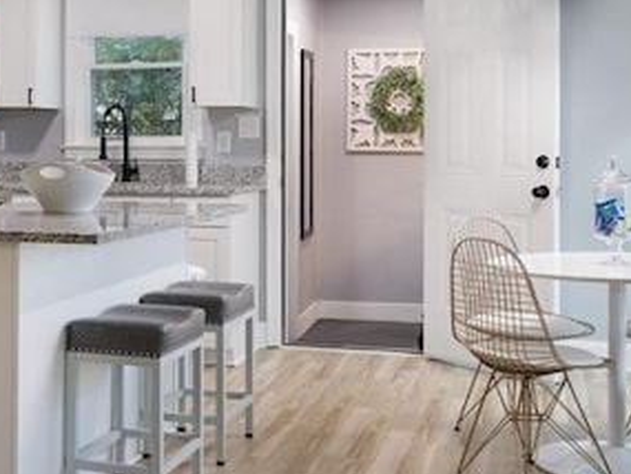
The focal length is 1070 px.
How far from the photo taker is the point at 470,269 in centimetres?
382

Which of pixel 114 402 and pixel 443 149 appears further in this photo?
pixel 443 149

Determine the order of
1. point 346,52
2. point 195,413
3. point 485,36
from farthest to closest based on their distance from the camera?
1. point 346,52
2. point 485,36
3. point 195,413

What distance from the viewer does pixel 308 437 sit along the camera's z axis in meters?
4.24

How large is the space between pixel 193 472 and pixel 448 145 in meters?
2.63

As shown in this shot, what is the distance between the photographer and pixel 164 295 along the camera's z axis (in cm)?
386

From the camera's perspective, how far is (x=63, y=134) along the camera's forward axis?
6427 millimetres

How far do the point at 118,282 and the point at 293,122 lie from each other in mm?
2701

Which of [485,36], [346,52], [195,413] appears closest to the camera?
[195,413]

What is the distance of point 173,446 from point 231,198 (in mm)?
1973

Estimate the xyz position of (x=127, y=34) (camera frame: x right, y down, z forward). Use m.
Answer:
(-1.11, -1.20, 6.25)

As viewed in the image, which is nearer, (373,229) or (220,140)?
(220,140)

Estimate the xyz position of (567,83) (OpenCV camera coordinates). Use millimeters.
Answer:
(1281, -793, 5649)

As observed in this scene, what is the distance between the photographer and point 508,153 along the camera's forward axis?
5468 millimetres

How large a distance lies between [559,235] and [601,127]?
0.60 metres

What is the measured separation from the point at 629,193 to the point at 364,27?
3.09 m

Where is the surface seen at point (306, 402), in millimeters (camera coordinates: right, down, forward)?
(-46, 719, 4818)

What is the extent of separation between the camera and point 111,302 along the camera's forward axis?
3.68m

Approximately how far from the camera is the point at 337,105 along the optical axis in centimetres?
724

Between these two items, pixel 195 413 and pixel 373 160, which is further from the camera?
pixel 373 160

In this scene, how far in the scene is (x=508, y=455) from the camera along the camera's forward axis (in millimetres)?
4073

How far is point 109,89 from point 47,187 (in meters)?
2.96

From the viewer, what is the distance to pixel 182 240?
4.42 metres
